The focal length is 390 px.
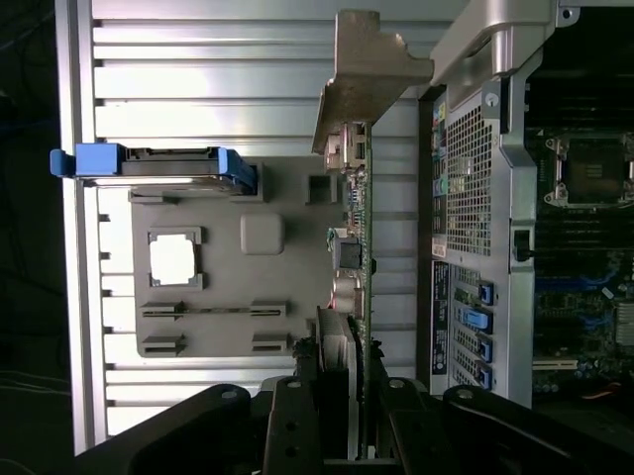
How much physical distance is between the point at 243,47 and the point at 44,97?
1.192 metres

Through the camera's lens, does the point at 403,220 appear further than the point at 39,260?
No

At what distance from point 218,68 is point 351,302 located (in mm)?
345

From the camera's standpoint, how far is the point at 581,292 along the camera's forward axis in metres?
0.401

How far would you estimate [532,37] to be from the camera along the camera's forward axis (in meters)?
0.241

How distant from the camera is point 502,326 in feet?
0.841

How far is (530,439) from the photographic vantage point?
0.084 m

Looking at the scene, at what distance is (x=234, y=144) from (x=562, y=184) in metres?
0.338

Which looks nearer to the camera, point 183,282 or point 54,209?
point 183,282

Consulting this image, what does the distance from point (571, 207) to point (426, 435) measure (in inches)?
15.77

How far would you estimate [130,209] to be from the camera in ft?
1.341

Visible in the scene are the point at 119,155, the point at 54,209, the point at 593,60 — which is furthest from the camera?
the point at 54,209

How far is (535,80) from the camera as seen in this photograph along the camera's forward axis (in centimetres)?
38.3

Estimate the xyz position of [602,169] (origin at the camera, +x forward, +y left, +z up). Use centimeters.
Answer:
(39.2, -29.2, 7.4)

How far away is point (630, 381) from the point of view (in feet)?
1.331

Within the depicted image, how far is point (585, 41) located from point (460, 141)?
0.391 feet

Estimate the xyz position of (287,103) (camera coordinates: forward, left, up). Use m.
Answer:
(0.403, 0.029, 0.144)

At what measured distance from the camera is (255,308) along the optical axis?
0.385 metres

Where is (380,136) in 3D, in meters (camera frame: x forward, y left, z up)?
(0.405, -0.067, 0.111)

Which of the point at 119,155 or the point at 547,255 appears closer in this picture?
the point at 119,155

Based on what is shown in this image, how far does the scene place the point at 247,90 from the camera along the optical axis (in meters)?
0.402

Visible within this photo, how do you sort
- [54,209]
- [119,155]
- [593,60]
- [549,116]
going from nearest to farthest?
[119,155], [593,60], [549,116], [54,209]

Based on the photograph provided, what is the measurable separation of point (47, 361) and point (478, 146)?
1498 millimetres
